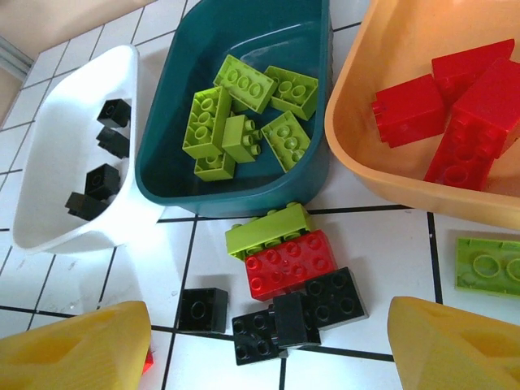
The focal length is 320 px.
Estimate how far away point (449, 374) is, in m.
0.064
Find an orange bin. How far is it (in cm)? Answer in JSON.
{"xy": [403, 32], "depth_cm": 27.4}
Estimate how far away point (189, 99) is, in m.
0.337
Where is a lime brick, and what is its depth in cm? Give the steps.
Position in the image: (295, 95)
Opposite edges: (284, 111), (295, 73)
Apparent size = √((295 − 284)² + (111 − 73)²) = 40 px
Physical size ≈ 3.7 cm
Depth = focal length × physical size ÷ apparent size = 320 × 3.7 ÷ 40 = 29.6 cm
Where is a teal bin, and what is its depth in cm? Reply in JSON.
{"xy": [286, 34], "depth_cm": 35.0}
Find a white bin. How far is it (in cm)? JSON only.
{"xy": [66, 150], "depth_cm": 41.4}
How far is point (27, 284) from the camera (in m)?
0.380
